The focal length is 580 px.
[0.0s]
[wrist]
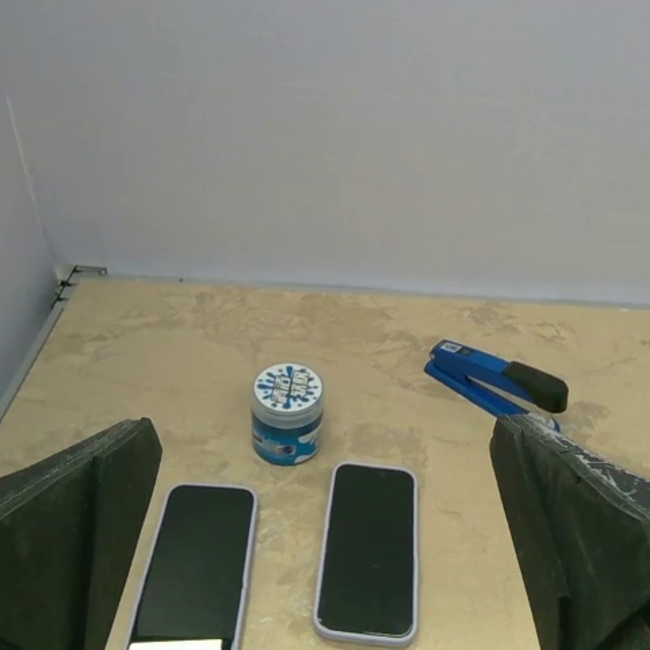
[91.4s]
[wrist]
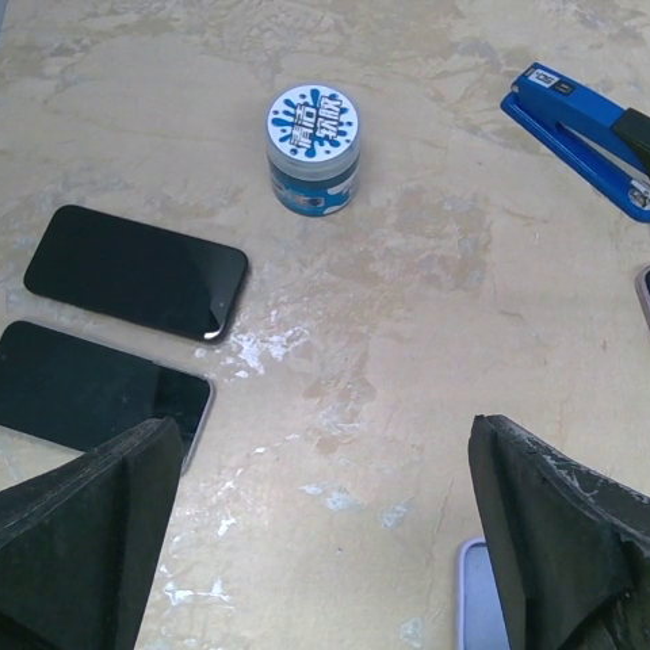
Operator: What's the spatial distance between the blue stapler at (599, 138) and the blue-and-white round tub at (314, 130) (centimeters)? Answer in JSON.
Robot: {"answer_cm": 20.9}
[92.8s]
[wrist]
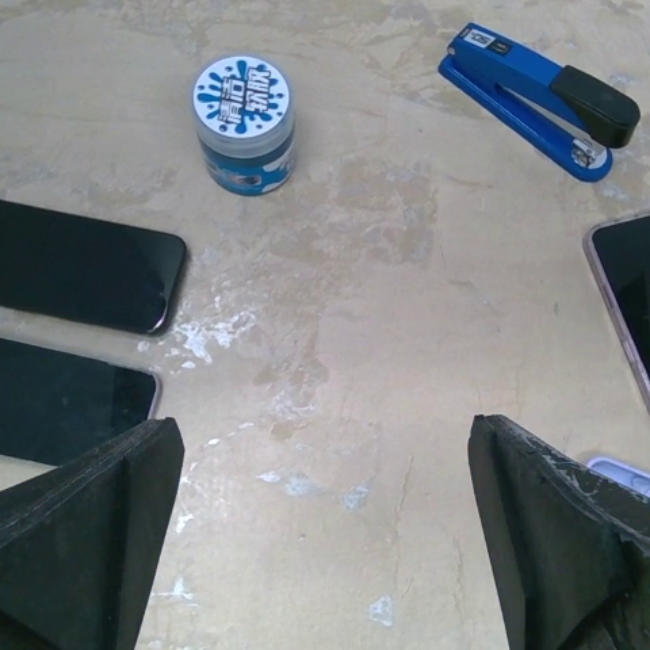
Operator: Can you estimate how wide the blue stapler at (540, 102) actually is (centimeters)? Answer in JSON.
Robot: {"answer_cm": 5.5}
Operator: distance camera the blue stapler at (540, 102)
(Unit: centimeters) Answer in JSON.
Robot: {"answer_cm": 41.4}
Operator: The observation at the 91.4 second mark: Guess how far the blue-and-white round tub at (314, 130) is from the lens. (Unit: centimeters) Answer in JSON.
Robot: {"answer_cm": 37.1}
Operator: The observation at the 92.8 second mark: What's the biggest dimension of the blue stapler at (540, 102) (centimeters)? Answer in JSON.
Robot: {"answer_cm": 14.2}
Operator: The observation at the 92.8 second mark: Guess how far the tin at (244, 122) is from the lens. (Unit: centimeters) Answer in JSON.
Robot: {"answer_cm": 34.8}
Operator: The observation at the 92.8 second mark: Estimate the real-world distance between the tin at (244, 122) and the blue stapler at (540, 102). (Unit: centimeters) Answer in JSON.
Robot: {"answer_cm": 21.3}
